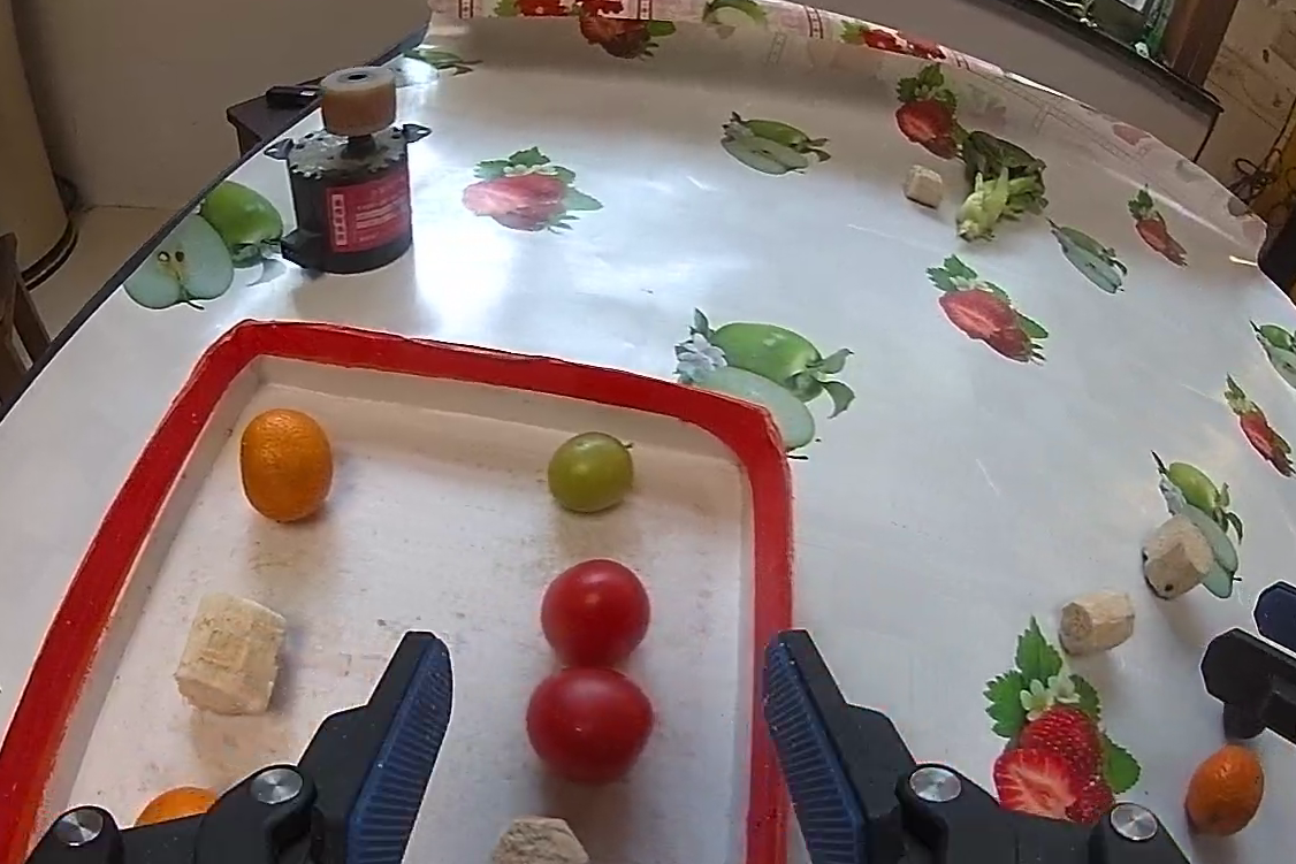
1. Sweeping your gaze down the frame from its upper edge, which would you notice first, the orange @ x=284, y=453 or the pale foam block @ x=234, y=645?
the orange
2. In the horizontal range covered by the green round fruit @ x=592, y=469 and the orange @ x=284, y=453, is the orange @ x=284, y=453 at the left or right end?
left
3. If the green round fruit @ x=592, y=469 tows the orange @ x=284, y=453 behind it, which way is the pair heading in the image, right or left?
right
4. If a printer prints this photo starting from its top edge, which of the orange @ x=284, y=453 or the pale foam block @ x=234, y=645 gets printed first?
the orange
